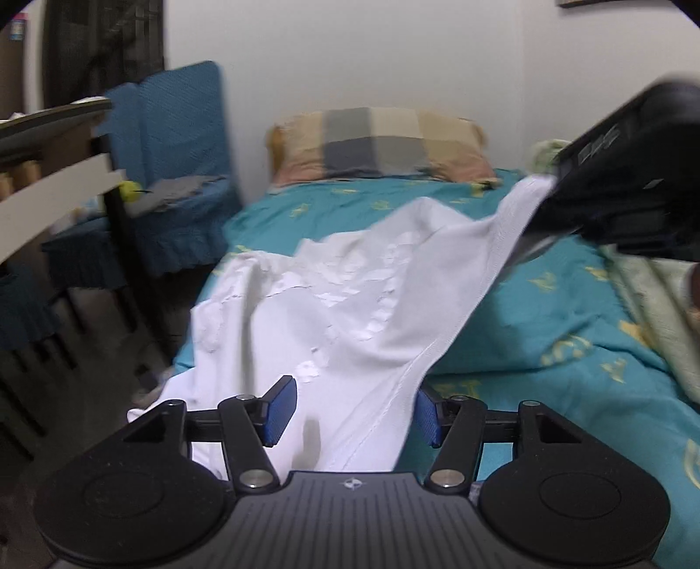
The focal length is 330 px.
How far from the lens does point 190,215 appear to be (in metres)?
0.92

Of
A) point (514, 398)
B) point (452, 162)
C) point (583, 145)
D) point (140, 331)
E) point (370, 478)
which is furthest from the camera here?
point (140, 331)

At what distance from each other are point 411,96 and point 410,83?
5.4 centimetres

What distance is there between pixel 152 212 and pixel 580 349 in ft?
3.62

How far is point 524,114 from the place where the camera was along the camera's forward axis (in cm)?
110.8

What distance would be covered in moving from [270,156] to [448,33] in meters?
0.92

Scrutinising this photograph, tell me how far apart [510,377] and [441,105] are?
1.24 metres

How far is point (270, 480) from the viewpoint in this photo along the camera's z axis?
0.06m

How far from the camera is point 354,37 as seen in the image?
0.96 metres

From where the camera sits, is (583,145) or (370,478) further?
(583,145)

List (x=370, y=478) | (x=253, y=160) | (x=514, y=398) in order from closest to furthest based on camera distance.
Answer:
(x=370, y=478)
(x=514, y=398)
(x=253, y=160)

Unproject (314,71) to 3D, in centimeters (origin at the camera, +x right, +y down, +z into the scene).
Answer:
(-15.2, -93.0, 105.0)

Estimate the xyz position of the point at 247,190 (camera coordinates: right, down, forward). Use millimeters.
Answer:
(-463, -507, 1328)

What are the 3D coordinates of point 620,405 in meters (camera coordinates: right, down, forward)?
(0.249, 0.093, 0.217)

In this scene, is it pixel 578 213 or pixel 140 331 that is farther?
pixel 140 331

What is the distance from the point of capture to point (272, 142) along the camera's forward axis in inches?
45.39

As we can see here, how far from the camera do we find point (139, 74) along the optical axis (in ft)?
3.46

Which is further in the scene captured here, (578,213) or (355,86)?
(355,86)

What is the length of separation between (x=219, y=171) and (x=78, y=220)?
636 millimetres

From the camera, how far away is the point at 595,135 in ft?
0.29

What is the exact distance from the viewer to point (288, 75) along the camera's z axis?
1.06 metres

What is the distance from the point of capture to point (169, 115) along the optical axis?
1.03m

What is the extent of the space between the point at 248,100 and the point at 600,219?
140.2 cm
